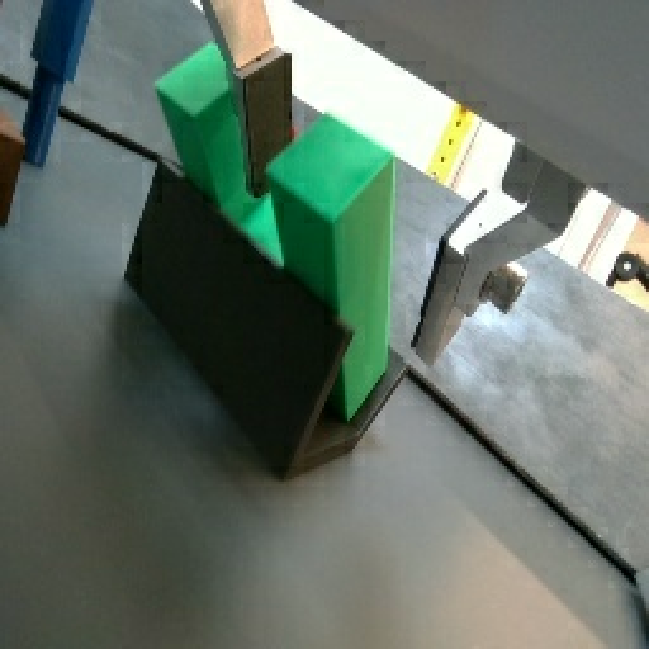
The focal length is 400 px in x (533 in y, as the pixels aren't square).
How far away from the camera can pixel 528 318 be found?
0.38 m

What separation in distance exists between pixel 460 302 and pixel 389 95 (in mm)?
589

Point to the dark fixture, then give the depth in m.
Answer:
(229, 343), 0.160 m

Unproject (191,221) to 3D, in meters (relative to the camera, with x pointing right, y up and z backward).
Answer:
(-0.055, 0.035, -0.174)

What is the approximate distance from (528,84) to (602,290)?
417mm

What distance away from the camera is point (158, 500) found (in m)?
0.11

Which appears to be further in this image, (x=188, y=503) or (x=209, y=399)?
(x=209, y=399)

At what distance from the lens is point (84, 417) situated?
0.12m

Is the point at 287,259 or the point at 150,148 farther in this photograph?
the point at 150,148

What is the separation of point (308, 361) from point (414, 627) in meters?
0.07

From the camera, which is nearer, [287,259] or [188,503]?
[188,503]

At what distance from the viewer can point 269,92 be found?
5.55 inches

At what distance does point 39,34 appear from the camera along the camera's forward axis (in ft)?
0.75

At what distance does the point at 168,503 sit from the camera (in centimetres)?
10.9

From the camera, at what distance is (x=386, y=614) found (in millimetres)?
121

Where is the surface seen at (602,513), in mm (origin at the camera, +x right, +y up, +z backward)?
(210, -103, -290)

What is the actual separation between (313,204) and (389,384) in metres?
0.10

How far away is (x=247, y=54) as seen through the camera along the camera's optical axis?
135mm
